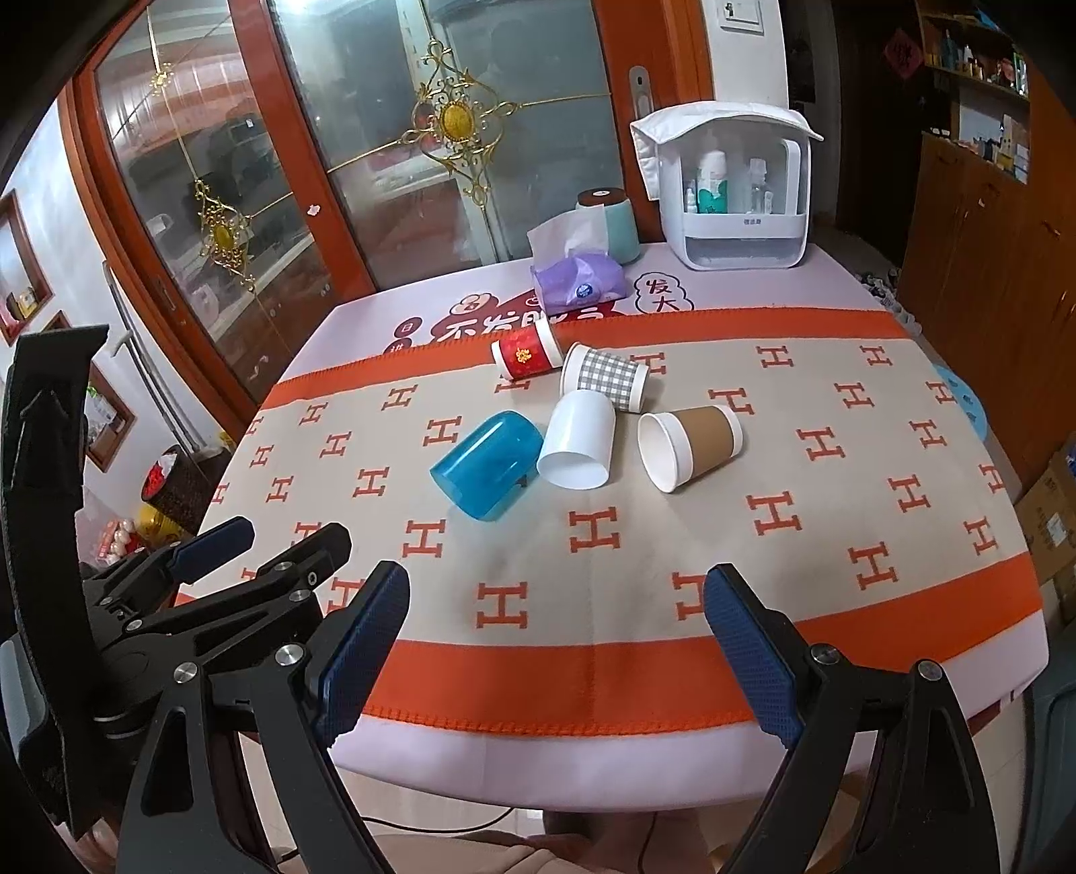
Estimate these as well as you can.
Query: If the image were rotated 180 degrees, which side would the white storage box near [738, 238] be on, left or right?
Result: left
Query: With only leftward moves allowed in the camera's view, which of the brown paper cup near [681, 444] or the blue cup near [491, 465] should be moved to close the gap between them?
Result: the brown paper cup
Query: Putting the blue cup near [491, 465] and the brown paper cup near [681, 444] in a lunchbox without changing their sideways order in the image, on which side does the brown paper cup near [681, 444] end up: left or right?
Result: right
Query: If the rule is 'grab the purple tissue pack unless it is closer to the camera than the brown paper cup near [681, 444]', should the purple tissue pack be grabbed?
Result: yes
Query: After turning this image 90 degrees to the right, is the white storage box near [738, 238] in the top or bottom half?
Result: bottom
